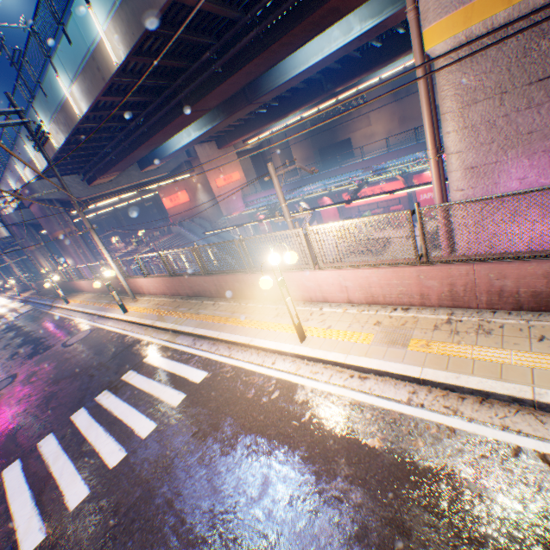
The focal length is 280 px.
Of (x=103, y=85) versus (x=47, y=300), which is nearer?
(x=103, y=85)

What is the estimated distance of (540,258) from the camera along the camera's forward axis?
4.41 metres

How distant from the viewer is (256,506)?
388cm

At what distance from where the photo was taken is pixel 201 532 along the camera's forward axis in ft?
12.5

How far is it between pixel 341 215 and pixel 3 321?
33.9 m

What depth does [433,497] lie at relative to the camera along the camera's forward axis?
3.28 meters

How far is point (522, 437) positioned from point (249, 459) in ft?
12.6

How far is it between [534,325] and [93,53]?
1698 centimetres

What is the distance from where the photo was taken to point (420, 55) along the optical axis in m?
5.61

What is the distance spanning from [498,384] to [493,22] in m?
5.82

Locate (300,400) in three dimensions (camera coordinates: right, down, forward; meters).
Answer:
(0.50, 2.39, 5.26)

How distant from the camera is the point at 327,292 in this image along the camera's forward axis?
744 centimetres

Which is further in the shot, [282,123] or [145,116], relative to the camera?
[282,123]

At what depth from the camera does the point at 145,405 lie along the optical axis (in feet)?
22.3

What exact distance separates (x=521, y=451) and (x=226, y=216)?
26196mm

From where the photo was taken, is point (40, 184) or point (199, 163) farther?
point (199, 163)

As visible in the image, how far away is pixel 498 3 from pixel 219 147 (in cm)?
3544

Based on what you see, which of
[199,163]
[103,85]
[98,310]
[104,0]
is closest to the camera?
[104,0]

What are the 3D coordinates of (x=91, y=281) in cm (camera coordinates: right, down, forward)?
(-1324, 44, 1993)

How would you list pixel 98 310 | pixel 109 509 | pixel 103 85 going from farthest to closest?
pixel 98 310 → pixel 103 85 → pixel 109 509

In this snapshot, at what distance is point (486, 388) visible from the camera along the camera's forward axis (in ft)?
13.1

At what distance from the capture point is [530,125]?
493 cm

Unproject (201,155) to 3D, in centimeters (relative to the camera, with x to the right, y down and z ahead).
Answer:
(-909, -1476, 3429)
